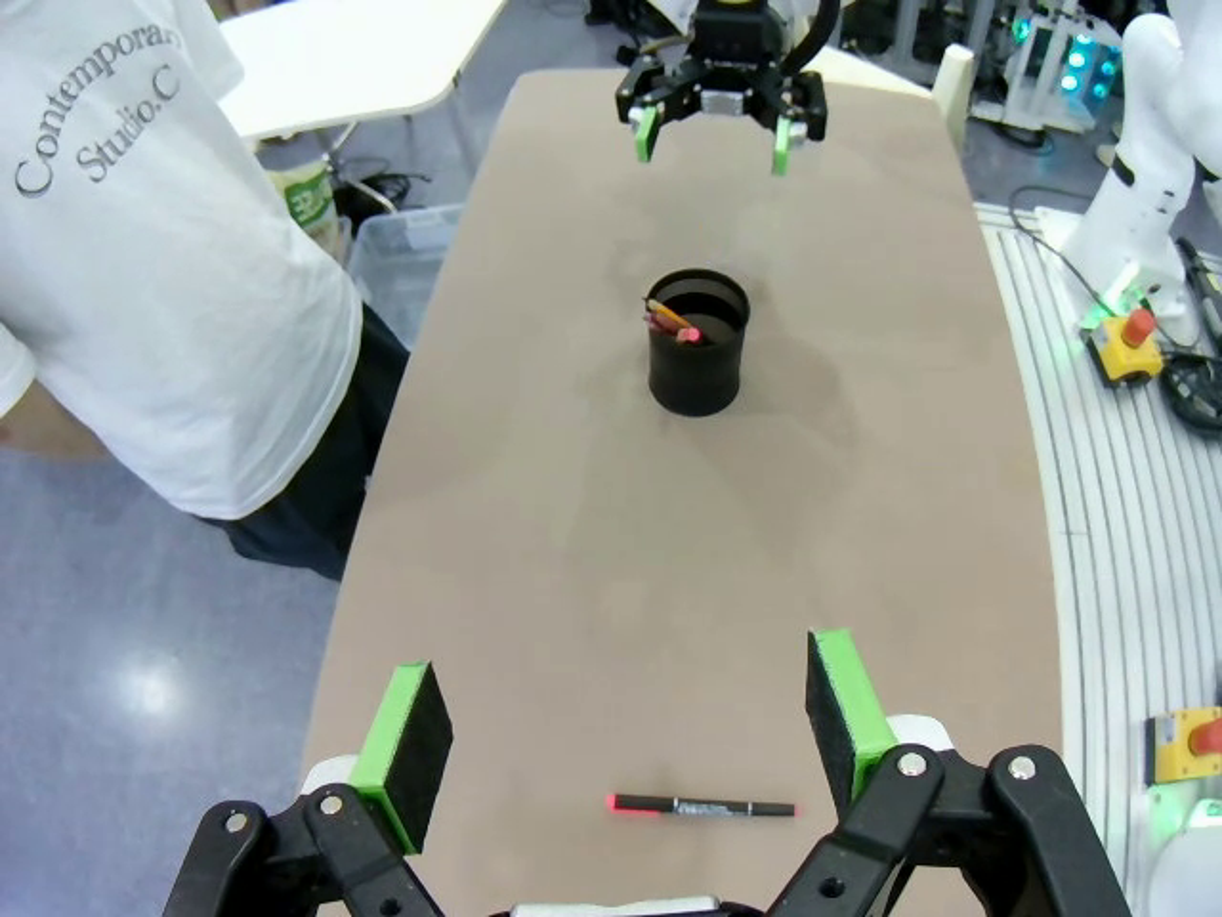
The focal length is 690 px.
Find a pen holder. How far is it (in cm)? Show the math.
Position in the image: (694, 377)
Opposite edges: (698, 270), (698, 415)
Span in the image = 415 - 270 = 145 px
Real span ≈ 12.3 cm
Distance = focal length * real span / span in the image = 690 * 12.3 / 145 = 58.5 cm
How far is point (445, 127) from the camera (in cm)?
236.3
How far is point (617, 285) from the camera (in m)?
0.67
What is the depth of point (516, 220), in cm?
72.9
